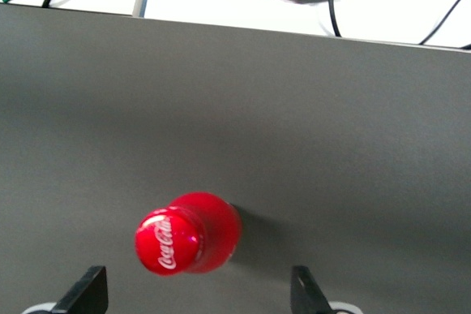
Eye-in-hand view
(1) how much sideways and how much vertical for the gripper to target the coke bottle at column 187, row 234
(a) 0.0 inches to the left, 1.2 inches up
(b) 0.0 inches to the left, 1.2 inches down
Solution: a
